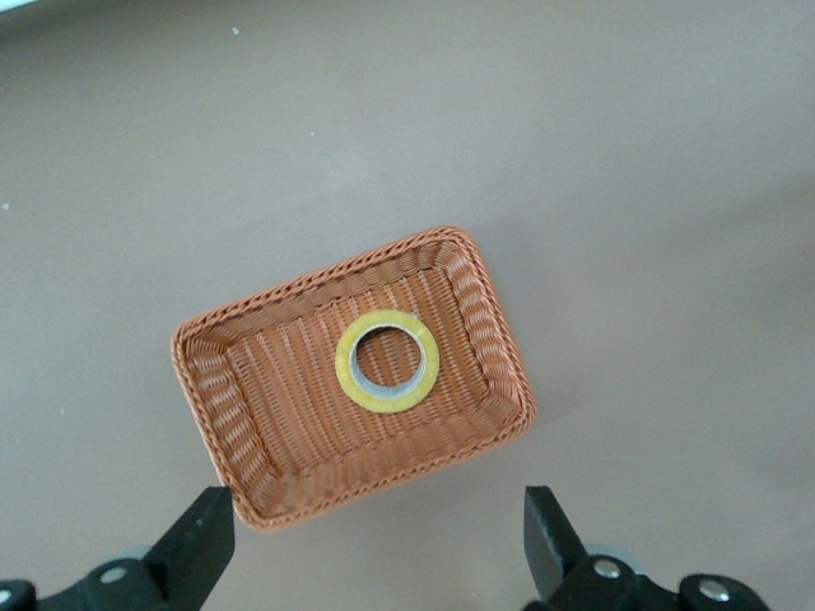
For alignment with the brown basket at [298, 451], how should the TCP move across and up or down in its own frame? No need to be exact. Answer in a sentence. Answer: In gripper coordinates, pointing the fingers straight at the brown basket at [298, 451] calls for a shift of 12 centimetres to the left and 14 centimetres down.
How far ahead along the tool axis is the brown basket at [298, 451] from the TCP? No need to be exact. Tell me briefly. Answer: Around 40 centimetres to go.
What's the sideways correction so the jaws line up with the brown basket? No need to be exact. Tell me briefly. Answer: Roughly 12 centimetres to the left for the brown basket.
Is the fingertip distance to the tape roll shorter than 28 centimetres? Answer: no
